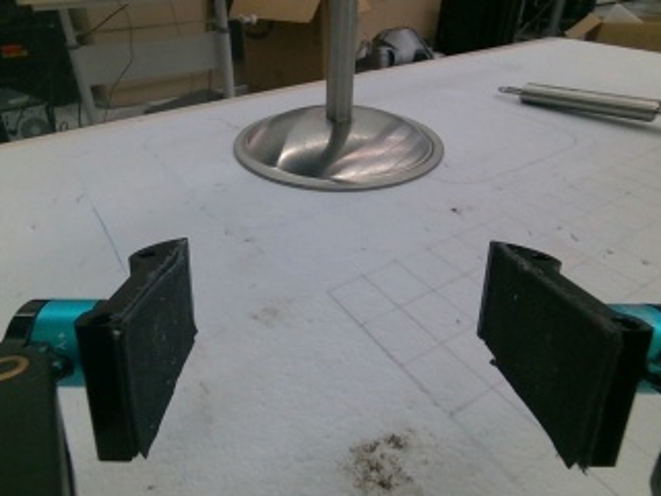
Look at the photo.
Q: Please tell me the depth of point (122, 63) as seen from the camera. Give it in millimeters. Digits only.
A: 1620
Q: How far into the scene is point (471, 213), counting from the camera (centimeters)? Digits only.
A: 26.5
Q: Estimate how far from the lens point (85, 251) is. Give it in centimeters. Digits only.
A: 22.1
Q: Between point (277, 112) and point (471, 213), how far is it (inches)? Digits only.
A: 8.8
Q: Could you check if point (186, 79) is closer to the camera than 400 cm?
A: yes
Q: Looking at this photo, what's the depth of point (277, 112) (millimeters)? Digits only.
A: 412
